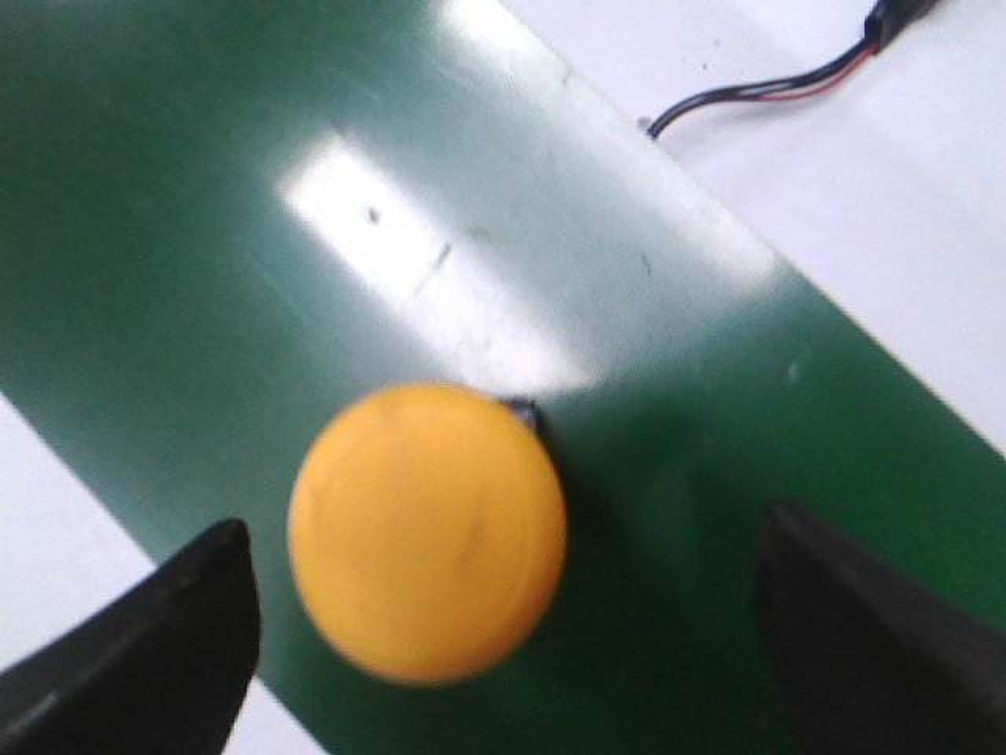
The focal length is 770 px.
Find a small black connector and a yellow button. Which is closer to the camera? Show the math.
Small black connector: pixel (877, 24), depth: about 24.6 cm
Yellow button: pixel (428, 515), depth: about 10.4 cm
Comparison: 10.4 < 24.6
Answer: yellow button
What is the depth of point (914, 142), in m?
0.25
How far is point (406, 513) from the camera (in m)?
0.10
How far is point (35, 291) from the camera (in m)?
0.19
